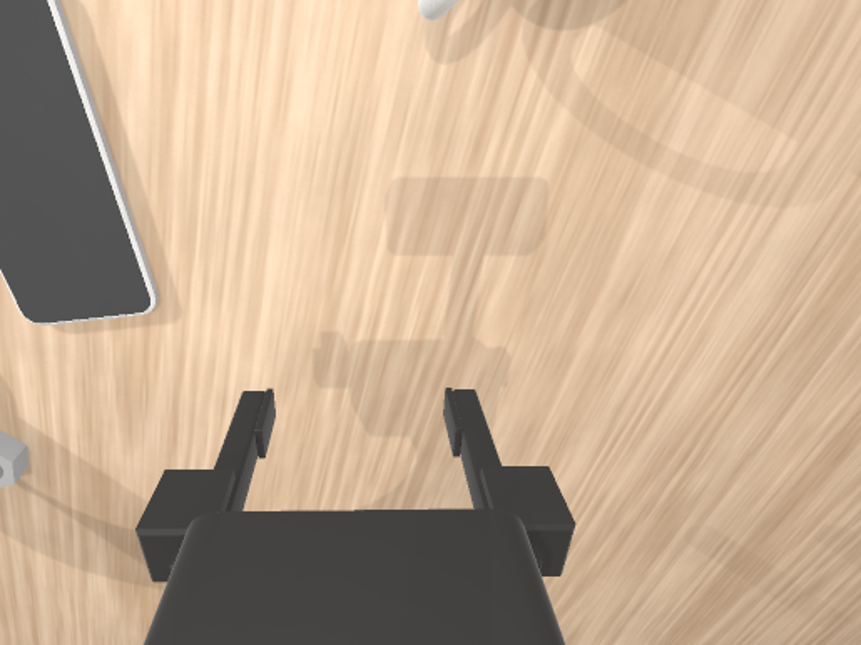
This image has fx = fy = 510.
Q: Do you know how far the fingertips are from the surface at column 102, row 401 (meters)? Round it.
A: I estimate 0.21 m.
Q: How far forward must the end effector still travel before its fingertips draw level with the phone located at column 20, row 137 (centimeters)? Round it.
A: Close to 11 cm.
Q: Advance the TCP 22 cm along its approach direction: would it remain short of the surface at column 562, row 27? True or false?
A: false
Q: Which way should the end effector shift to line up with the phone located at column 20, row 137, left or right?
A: For the phone located at column 20, row 137, it's left.
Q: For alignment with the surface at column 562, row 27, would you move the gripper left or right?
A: That's right.
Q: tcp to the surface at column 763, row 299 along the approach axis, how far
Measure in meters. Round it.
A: Around 0.12 m to go.
